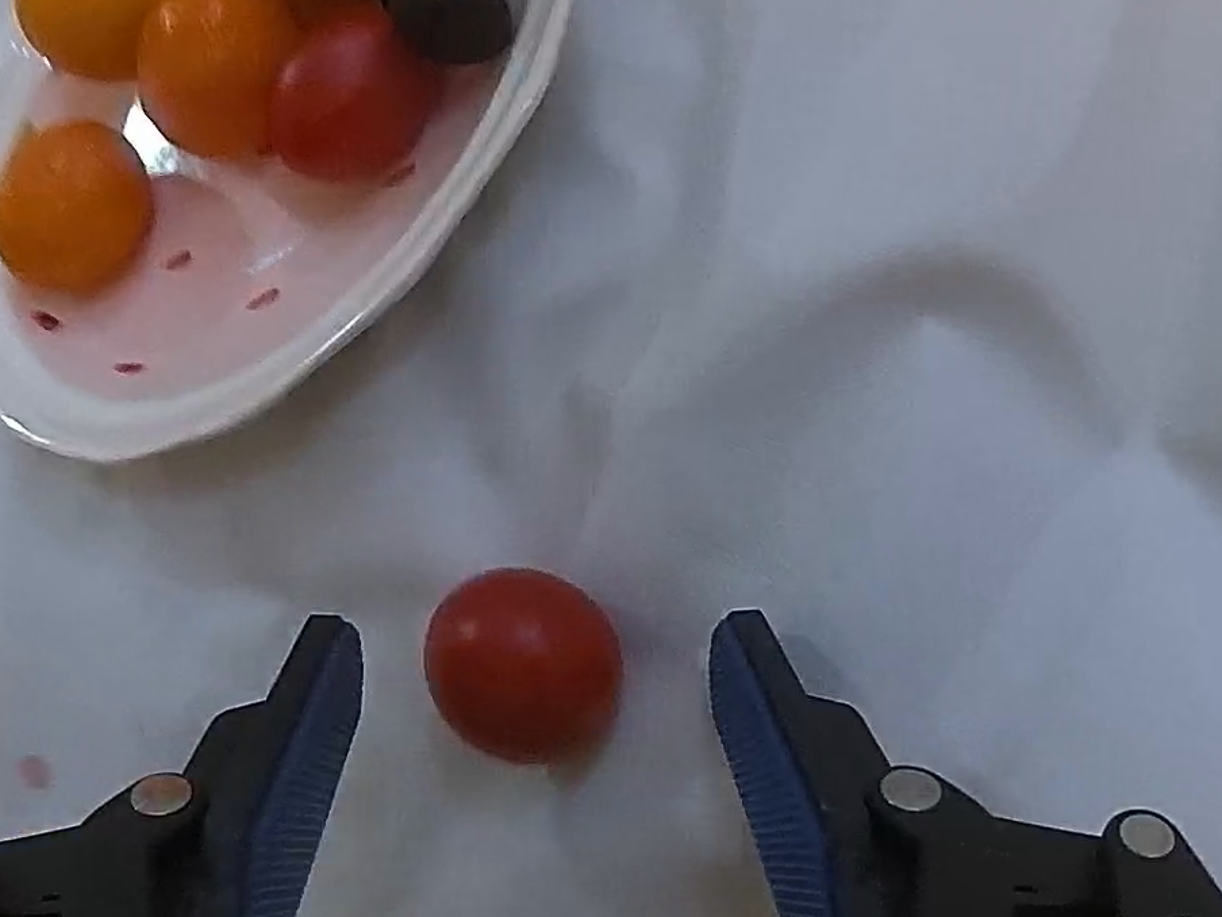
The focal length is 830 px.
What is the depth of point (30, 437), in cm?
16.2
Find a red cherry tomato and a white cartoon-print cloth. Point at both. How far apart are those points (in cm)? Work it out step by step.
Red cherry tomato: pixel (519, 655), depth ≈ 11.9 cm
White cartoon-print cloth: pixel (1068, 221), depth ≈ 10.4 cm
Offset in the image plane ≈ 10.4 cm
Depth offset = 11.9 − 10.4 = 1.5 cm
Distance = √(offset in the image plane² + depth offset²) = √(10.4² + 1.5²) = 10.5 cm
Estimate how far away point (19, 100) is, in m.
0.21
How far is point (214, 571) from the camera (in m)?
0.17
